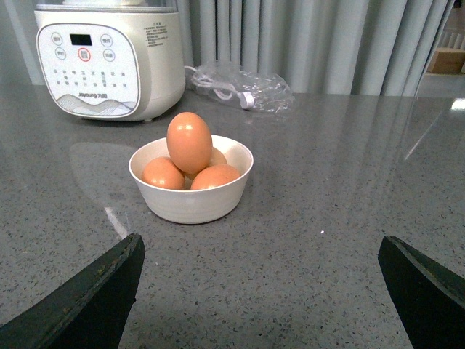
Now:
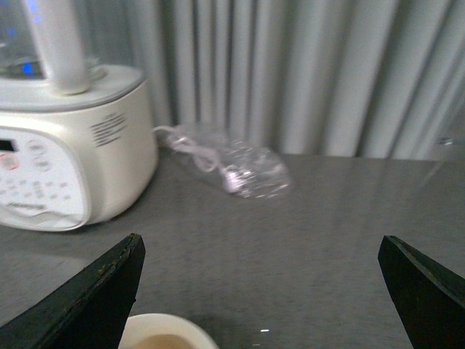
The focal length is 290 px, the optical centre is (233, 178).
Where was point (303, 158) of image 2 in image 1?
[306, 95]
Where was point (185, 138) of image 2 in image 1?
[206, 76]
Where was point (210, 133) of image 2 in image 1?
[227, 69]
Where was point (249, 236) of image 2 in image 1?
[262, 130]
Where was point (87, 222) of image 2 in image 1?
[136, 112]
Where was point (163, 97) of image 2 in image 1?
[188, 40]
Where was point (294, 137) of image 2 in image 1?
[299, 77]
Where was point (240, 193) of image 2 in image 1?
[254, 106]
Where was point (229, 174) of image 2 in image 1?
[244, 94]
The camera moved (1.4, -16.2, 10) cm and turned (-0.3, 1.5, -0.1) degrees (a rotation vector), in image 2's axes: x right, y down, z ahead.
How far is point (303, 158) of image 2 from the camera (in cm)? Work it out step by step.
Match in image 1: (306, 95)
Lens distortion: small
Without the rotation = (306, 95) rotated by (0.3, -1.5, 0.1) degrees = (298, 94)
Shift in y = 94 - 158 = -64 px
Pixels from centre = 94 - 178 = -84 px
Depth = (focal length * move down - pixels from centre * move ahead) / shift = (290 * (-16.2) - (-84) * 10) / (-64) = (-4698 - (-840)) / (-64) = -3858 / (-64) = 60.3 cm
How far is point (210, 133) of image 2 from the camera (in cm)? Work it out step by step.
Match in image 1: (227, 69)
Lens distortion: small
Without the rotation = (227, 69) rotated by (0.3, -1.5, 0.1) degrees = (220, 67)
Shift in y = 67 - 133 = -66 px
Pixels from centre = 67 - 178 = -111 px
Depth = (focal length * move down - pixels from centre * move ahead) / shift = (290 * (-16.2) - (-111) * 10) / (-66) = (-4698 - (-1110)) / (-66) = -3588 / (-66) = 54.4 cm
